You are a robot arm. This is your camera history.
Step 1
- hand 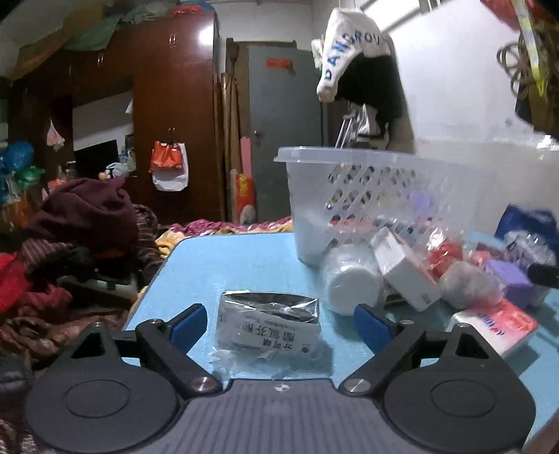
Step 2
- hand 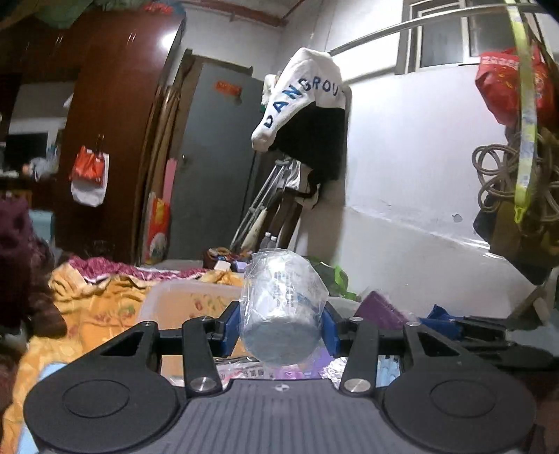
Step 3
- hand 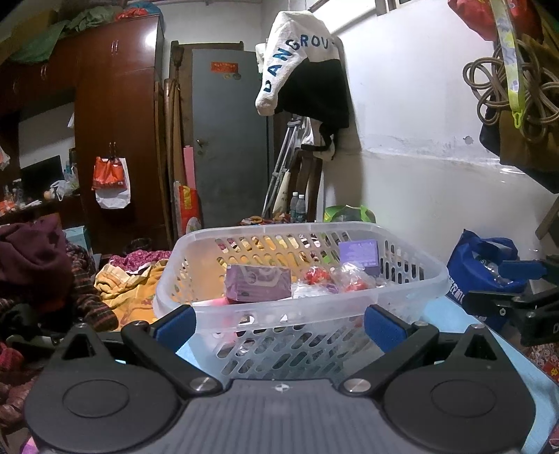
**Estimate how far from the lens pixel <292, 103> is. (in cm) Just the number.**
108.6

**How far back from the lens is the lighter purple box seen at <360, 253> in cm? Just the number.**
32.5

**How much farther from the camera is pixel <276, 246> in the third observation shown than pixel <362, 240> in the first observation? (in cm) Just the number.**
8.9

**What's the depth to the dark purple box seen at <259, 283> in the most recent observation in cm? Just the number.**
25.9

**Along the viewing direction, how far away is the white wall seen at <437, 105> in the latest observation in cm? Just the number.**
69.2

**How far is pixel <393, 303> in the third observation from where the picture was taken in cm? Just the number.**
20.9

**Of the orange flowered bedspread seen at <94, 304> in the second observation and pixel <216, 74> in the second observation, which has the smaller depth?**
orange flowered bedspread seen at <94, 304> in the second observation

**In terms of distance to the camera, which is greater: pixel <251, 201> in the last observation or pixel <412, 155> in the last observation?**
pixel <251, 201> in the last observation

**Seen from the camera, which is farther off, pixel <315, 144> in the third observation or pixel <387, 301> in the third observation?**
pixel <315, 144> in the third observation

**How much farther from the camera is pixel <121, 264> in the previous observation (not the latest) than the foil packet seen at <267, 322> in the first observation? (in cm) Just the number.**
86.6

